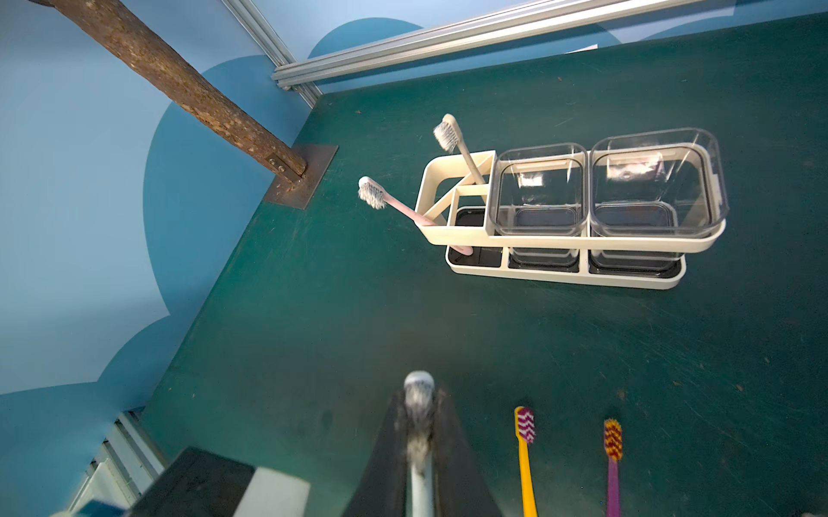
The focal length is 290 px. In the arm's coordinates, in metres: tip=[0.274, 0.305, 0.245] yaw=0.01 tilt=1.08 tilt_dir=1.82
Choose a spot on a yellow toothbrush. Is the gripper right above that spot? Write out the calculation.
Yellow toothbrush: at (524, 415)
Spot straight below the gripper: (514, 427)
Error right in the picture ≈ 0.010 m
Error up in the picture ≈ 0.009 m
Picture right, in the arm's axes = (cos(yaw), sin(yaw)) = (cos(0.01), sin(0.01)) = (1.000, 0.010)
Picture up, in the arm's axes = (-sin(yaw), cos(yaw)) = (-0.010, 1.000)
Move = error right × picture right + error up × picture up = 0.010 × (1.000, 0.010) + 0.009 × (-0.010, 1.000) = (0.010, 0.009) m
New position = tip + move = (0.274, 0.305) + (0.010, 0.009) = (0.284, 0.314) m
Length of the move = √(0.010² + 0.009²) = 0.013 m
Lined up (within 0.02 m)? 0.013 < 0.02, so yes
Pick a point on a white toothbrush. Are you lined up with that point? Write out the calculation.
White toothbrush: at (375, 196)
Spot straight below the gripper: (514, 427)
Error right in the picture ≈ -0.058 m
Error up in the picture ≈ 0.141 m
Picture right, in the arm's axes = (cos(yaw), sin(yaw)) = (cos(0.01), sin(0.01)) = (1.000, 0.010)
Picture up, in the arm's axes = (-sin(yaw), cos(yaw)) = (-0.010, 1.000)
Move = error right × picture right + error up × picture up = -0.058 × (1.000, 0.010) + 0.141 × (-0.010, 1.000) = (-0.059, 0.140) m
New position = tip + move = (0.274, 0.305) + (-0.059, 0.140) = (0.215, 0.445) m
Length of the move = √((-0.059)² + 0.140²) = 0.152 m
Lined up (within 0.02 m)? 0.152 ≥ 0.02, so no
